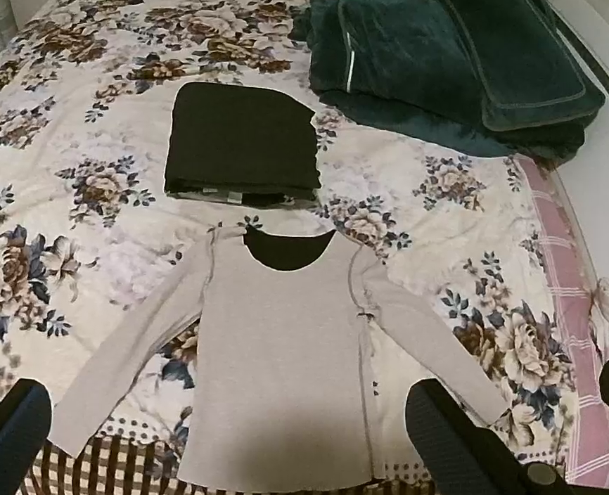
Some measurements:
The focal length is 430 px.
> What's the range from the camera to pixel [491, 181]? (Unit: centimetres) Round it. Just the number.
107
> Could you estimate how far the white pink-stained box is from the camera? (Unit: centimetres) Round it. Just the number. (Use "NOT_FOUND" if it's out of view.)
NOT_FOUND
> Estimate depth: pixel [433, 350]. (Unit: centimetres) Round it. Just the number.
78
